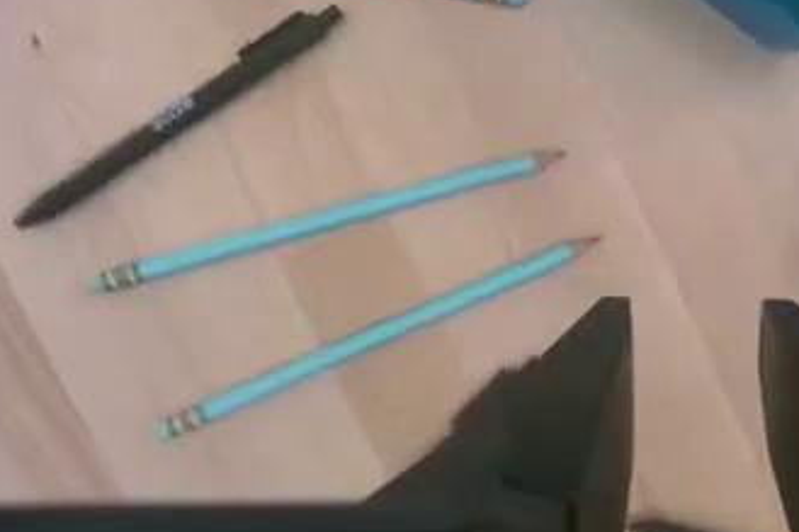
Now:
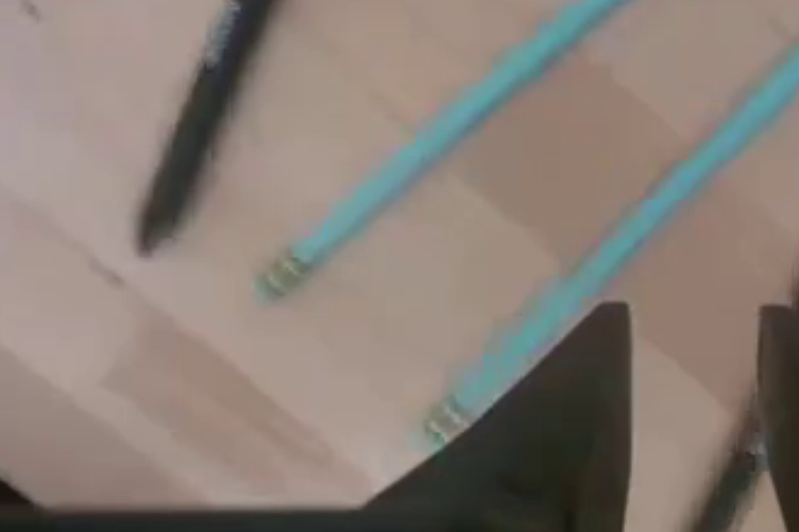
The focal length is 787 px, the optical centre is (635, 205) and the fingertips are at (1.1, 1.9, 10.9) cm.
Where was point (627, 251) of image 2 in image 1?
[372, 345]
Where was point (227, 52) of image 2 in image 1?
[168, 126]
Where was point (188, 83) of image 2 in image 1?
[126, 132]
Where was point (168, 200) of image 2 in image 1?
[64, 197]
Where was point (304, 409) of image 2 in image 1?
[75, 379]
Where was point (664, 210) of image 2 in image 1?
[405, 328]
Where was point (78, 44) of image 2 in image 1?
[60, 76]
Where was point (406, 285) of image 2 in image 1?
[205, 318]
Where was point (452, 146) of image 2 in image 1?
[283, 242]
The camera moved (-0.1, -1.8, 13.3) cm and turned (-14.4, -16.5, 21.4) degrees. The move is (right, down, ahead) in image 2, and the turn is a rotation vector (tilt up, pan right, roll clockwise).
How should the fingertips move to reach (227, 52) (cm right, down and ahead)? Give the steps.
Match in image 1: (168, 126)
Lens distortion: small
Without the rotation = (168, 126) rotated by (14.4, 16.5, -21.4) degrees = (392, 67)
Parallax in x = 392 - 227 = 165 px
Pixels from centre = 392 - 635 = -243 px
Depth = (focal length * move right - pixels from centre * move ahead) / parallax = (787 * (-0.1) - (-243) * 13.3) / 165 = (-78.7 - (-3231.9)) / 165 = 3153.2 / 165 = 19.1 cm
Right of the camera = (x - centre x) * depth / focal length = (227 - 635) * 19.1 / 787 = -9.9 cm
Down from the camera = (y - centre y) * depth / focal length = (52 - 205) * 19.1 / 787 = -3.7 cm
From the fingertips = (right, down, depth) - fingertips = (-9.9, -3.7, 19.1) - (1.1, 1.9, 10.9) = (-11.0, -5.6, 8.2) cm
Would the fingertips close on that exact spot? no
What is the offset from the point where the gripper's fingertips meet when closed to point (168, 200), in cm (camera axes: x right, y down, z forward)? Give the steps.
Match in image 1: (64, 197)
Lens distortion: small
Without the rotation = (64, 197) rotated by (14.4, 16.5, -21.4) degrees = (348, 158)
Parallax in x = 348 - 168 = 180 px
Pixels from centre = 348 - 635 = -287 px
Depth = (focal length * move right - pixels from centre * move ahead) / parallax = (787 * (-0.1) - (-287) * 13.3) / 180 = (-78.7 - (-3817.1)) / 180 = 3738.4 / 180 = 20.8 cm
Right of the camera ~ -12.5 cm
Down from the camera ~ -0.1 cm
From the fingertips = (right, down, depth) - fingertips = (-12.5, -0.1, 20.8) - (1.1, 1.9, 10.9) = (-13.6, -2.0, 9.9) cm
Would the fingertips close on that exact spot? no
